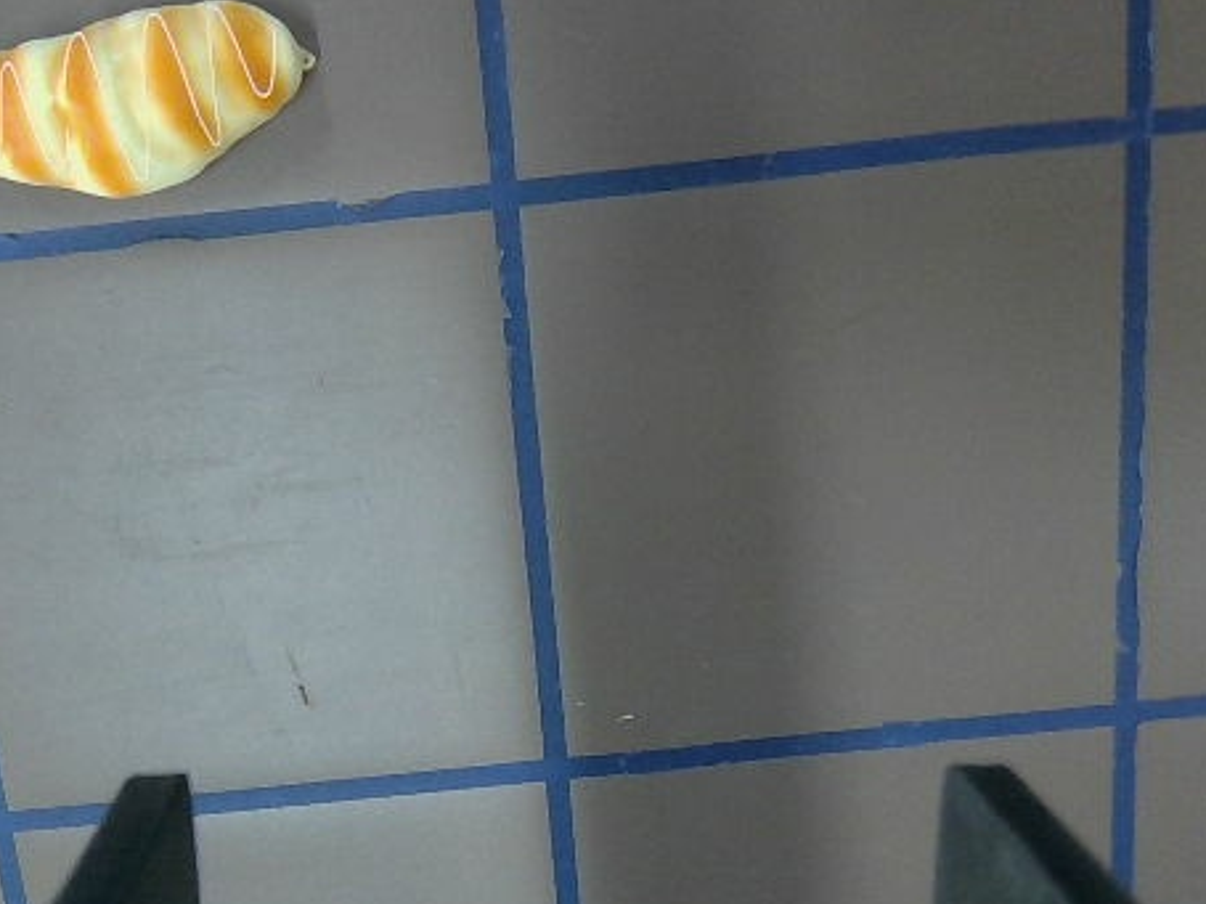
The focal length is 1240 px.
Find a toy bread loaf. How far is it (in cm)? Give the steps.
Pixel: (120, 107)
Edges: (104, 22), (151, 188)
Span in the image = sqrt((151 - 104)**2 + (188 - 22)**2) = 173 px
Physical span ~ 5.7 cm
Distance from the camera = focal length * physical span / span in the image = 1240 * 5.7 / 173 = 40.9 cm
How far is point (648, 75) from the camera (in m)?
0.461
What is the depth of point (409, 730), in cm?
52.3
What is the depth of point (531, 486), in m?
0.498
